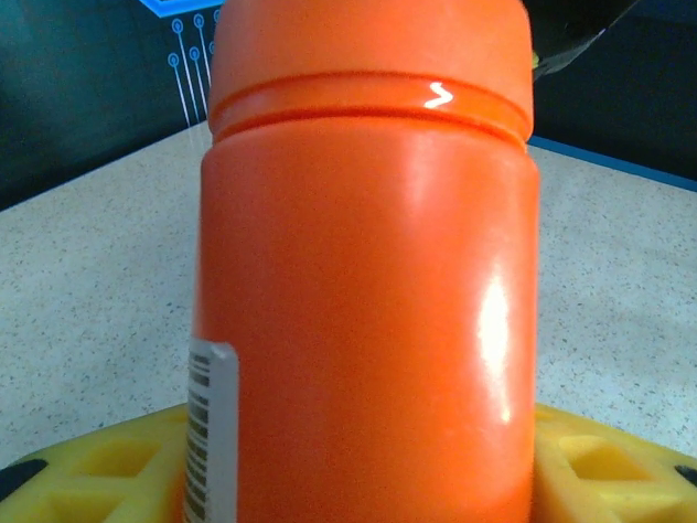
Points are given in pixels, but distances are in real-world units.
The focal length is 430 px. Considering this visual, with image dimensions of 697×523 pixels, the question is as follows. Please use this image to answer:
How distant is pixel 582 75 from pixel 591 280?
33.7 centimetres

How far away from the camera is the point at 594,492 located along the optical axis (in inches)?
2.13

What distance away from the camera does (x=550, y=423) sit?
71mm

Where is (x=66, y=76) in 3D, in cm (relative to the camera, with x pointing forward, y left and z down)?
(48.9, 32.5, -21.3)

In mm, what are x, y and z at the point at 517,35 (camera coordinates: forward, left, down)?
(61, -24, -32)

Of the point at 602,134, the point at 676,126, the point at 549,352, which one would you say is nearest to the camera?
the point at 549,352

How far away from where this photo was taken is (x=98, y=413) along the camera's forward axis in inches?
11.51

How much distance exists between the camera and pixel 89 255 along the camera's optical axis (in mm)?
412

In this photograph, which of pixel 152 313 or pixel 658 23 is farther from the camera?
pixel 658 23

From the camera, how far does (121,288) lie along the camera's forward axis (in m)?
0.38

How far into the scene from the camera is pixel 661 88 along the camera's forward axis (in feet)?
1.78

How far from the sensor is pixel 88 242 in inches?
16.77

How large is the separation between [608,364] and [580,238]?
16.6 centimetres

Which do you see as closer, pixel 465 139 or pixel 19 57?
pixel 465 139

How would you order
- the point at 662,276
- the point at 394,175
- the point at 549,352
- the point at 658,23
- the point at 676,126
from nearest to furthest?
1. the point at 394,175
2. the point at 549,352
3. the point at 662,276
4. the point at 658,23
5. the point at 676,126

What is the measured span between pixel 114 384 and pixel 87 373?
24mm

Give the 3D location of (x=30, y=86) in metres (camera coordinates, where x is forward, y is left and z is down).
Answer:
(0.463, 0.347, -0.191)

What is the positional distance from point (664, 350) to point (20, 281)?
0.56 m

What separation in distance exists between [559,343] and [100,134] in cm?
57.7

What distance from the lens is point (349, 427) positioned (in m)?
0.05

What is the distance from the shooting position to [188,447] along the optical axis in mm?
60

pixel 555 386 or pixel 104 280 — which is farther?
pixel 104 280

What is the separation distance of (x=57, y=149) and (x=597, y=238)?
0.63m
